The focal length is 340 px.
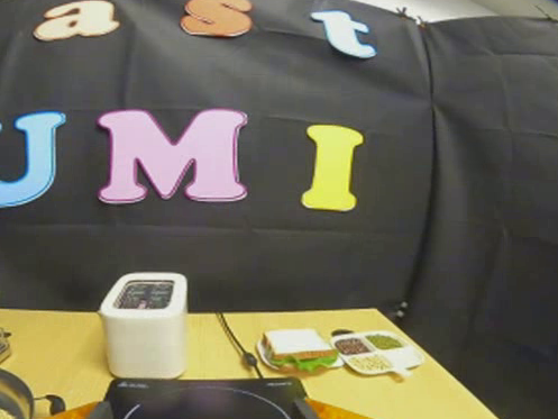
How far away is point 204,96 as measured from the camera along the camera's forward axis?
792 mm

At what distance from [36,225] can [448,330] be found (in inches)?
49.94

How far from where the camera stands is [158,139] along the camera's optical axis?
772 mm

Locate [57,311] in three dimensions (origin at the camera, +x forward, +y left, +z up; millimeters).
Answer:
(685, 552, -271)

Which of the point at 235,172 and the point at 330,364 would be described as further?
the point at 235,172

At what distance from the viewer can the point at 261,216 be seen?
873 millimetres

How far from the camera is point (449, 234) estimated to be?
0.977 meters

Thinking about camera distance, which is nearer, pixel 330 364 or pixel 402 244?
pixel 330 364

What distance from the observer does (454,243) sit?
0.960 metres

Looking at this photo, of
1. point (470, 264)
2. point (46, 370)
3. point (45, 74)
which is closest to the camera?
point (46, 370)

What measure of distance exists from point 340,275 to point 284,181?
35.0 cm

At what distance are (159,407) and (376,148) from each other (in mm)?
898

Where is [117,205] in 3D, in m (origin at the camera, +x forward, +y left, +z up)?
(0.760, 0.384, 0.026)

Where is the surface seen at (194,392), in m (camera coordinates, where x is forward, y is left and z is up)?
(0.377, 0.103, -0.271)

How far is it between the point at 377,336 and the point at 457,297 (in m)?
0.460

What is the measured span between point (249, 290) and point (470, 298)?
2.306 feet

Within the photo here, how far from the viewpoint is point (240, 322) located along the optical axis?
28.27 inches

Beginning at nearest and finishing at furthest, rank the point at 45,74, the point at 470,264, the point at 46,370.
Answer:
1. the point at 46,370
2. the point at 45,74
3. the point at 470,264

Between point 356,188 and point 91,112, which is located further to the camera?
point 356,188

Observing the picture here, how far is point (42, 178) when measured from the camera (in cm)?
69.0

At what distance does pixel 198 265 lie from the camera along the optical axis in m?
0.840

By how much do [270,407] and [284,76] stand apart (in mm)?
845

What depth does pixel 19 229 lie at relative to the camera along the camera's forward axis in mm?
682
